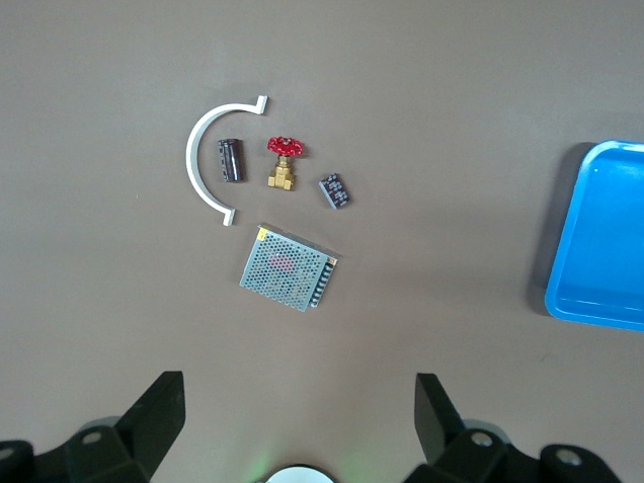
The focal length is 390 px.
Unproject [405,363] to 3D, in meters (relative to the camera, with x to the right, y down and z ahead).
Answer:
(0.139, 0.202, 0.649)

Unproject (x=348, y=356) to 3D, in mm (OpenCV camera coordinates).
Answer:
(45, 194, 655)

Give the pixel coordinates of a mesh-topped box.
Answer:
(289, 268)

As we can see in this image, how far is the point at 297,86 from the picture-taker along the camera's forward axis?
57.2 centimetres

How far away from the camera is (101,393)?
709mm

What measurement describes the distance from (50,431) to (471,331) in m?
0.79

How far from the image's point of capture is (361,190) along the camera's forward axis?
59.6 cm

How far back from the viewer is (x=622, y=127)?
21.54 inches

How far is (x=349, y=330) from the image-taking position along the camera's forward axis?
0.65 meters

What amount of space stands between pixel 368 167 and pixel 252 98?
0.20m

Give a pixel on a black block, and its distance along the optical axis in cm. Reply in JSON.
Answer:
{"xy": [335, 190], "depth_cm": 57.3}

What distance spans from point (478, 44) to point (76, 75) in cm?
59.1

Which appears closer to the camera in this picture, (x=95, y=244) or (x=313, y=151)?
(x=313, y=151)

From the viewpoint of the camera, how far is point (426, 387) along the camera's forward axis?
0.14 m

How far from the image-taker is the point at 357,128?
57.7 cm

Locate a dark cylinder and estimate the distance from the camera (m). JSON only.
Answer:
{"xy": [230, 160], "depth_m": 0.576}

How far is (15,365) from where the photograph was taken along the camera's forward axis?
2.330 ft

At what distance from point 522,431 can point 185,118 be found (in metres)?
0.75

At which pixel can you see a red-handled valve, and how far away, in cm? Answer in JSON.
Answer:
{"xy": [285, 162], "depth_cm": 57.3}

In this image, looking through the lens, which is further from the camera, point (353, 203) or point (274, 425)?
point (274, 425)

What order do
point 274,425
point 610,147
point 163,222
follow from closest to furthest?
point 610,147
point 163,222
point 274,425
